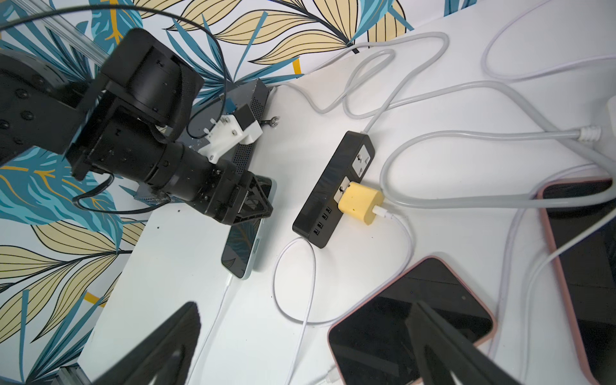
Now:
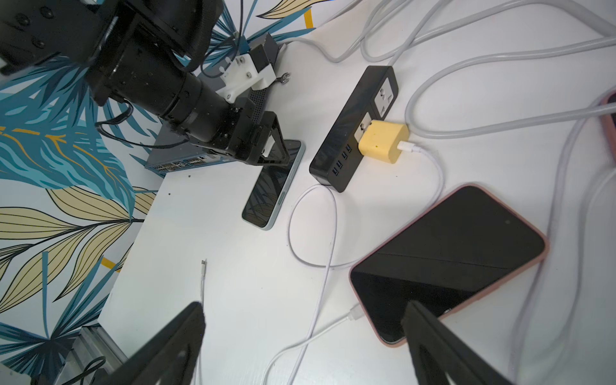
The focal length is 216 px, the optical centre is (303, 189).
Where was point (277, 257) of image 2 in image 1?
[262, 309]
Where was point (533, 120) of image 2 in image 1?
[486, 199]
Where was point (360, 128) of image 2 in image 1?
[339, 190]
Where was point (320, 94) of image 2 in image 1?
[306, 143]
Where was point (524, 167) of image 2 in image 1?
[479, 244]
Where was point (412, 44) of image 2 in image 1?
[388, 108]
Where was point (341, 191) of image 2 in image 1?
[321, 247]
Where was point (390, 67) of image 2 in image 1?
[366, 135]
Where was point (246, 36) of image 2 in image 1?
[237, 78]
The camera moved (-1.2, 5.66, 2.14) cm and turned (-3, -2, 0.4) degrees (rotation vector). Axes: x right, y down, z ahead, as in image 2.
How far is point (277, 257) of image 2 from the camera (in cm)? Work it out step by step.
Match in image 1: (262, 309)
Lens distortion: small, but non-square pixels can throw off triangulation
Estimated depth: about 30.2 cm
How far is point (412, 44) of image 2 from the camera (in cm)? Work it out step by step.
Match in image 1: (388, 108)
Lens distortion: small, but non-square pixels can throw off triangulation
Estimated depth: about 31.9 cm
